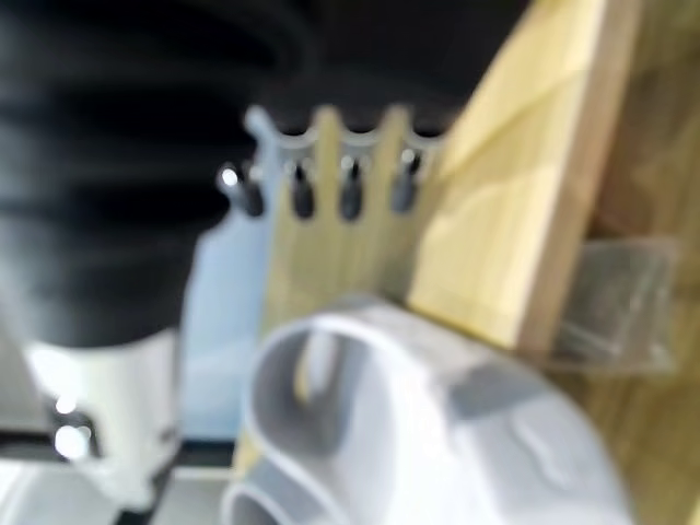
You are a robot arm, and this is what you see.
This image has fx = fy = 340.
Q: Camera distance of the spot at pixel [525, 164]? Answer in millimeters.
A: around 128 millimeters
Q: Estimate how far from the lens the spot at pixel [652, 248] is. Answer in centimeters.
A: around 28.7 centimeters
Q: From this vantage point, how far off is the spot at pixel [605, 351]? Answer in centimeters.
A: around 31.4 centimeters
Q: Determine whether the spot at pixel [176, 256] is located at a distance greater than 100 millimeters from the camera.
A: no
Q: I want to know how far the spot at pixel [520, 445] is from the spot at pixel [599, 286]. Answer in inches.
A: around 12.1 inches
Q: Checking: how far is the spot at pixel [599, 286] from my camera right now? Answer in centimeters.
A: around 32.4 centimeters
